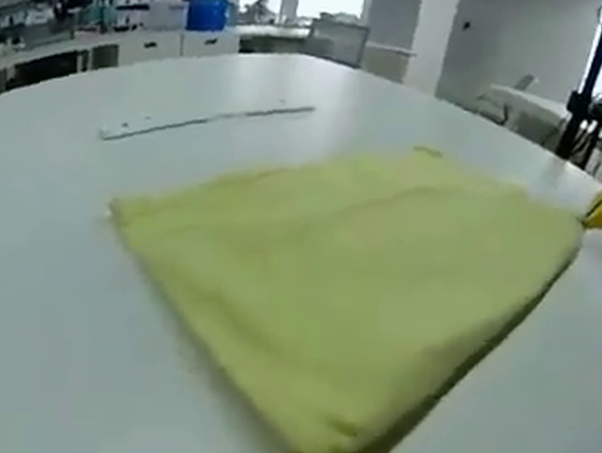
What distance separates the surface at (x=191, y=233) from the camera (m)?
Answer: approx. 0.235 meters
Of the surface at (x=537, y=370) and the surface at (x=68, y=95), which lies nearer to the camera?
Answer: the surface at (x=537, y=370)
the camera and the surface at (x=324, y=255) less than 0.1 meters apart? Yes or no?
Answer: no
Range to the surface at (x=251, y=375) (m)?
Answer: approx. 0.148 meters
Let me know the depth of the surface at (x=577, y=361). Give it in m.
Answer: approx. 0.182 meters
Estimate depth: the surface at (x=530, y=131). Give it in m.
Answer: approx. 2.330 meters
